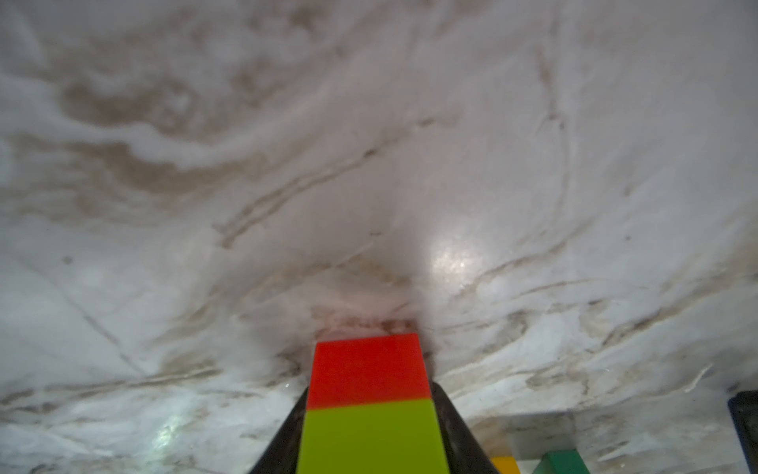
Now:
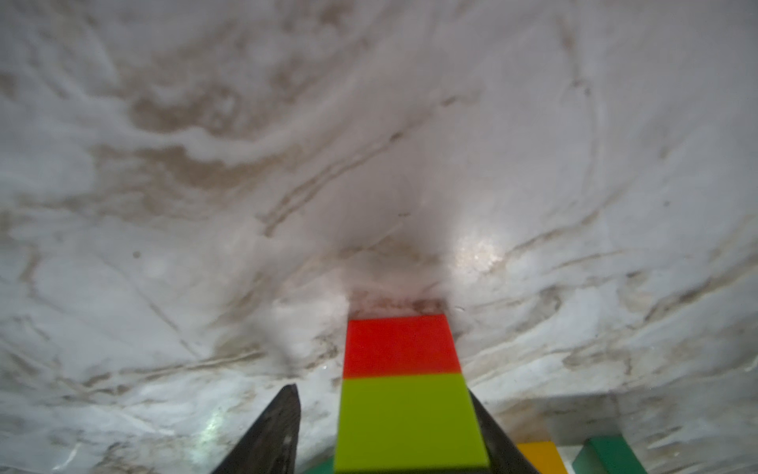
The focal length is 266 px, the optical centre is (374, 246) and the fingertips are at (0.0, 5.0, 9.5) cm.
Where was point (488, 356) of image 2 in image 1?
[455, 376]
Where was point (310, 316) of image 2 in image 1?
[271, 333]
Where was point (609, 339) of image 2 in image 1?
[569, 362]
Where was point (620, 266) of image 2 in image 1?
[583, 294]
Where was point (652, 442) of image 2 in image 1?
[603, 456]
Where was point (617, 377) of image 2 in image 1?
[574, 397]
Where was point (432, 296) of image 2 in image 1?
[402, 316]
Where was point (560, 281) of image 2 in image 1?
[527, 306]
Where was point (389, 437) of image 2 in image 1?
[351, 469]
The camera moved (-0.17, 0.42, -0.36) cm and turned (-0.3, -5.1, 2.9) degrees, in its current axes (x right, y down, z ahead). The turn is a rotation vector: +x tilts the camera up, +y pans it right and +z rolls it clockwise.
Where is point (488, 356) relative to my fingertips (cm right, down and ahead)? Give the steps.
Same point in image 1: (455, 376)
Lens distortion: small, but non-square pixels can throw off triangulation
Depth ≈ 9.6 cm
Right of the camera ≈ 4.1 cm
Down from the camera ≈ 3.7 cm
Offset = (right, down, depth) − fingertips = (4.1, 3.7, 9.6) − (0.0, 5.0, 9.5) = (4.1, -1.3, 0.1) cm
Between the fingers? maybe
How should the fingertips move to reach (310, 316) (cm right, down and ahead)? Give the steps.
Same point in image 1: (271, 333)
Lens distortion: small
Corrected for the turn = (271, 333) rotated by (0.3, 5.1, -2.9) degrees = (302, 333)
Disparity in y = 333 − 316 = 17 px
Pixels from centre = 333 − 246 = 87 px
Depth = (focal length × move down − pixels from centre × move ahead) ÷ disparity = (266 × 0.42 − 87 × (-0.36)) ÷ 17 = (111.72 − (-31.32)) ÷ 17 = 143.04 ÷ 17 = 8.4 cm
Right of the camera = (x − centre x) × depth ÷ focal length = (310 − 374) × 8.4 ÷ 266 = -2.0 cm
Down from the camera = (y − centre y) × depth ÷ focal length = (316 − 246) × 8.4 ÷ 266 = 2.2 cm
Offset = (right, down, depth) − fingertips = (-2.0, 2.2, 8.4) − (0.0, 5.0, 9.5) = (-2.0, -2.8, -1.1) cm
Between the fingers? no
